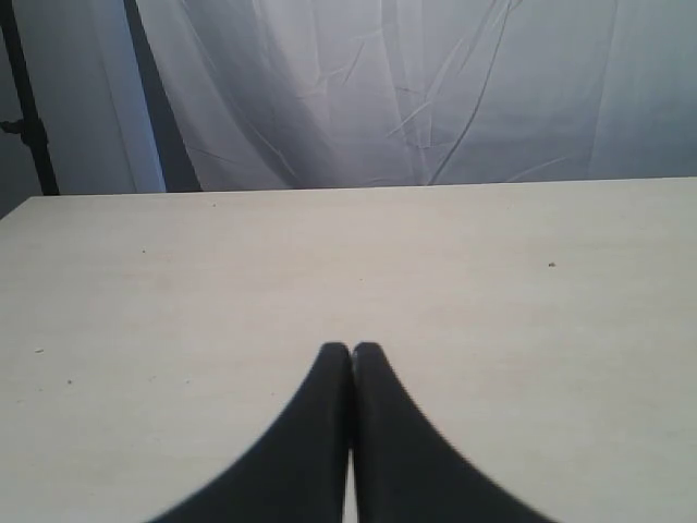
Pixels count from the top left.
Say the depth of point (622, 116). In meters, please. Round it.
0.79m
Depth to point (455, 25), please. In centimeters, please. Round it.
74cm
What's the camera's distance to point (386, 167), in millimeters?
855mm
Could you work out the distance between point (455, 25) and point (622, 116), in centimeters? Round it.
28cm
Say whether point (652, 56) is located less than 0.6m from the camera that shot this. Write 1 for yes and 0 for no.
0
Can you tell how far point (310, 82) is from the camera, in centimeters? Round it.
81cm
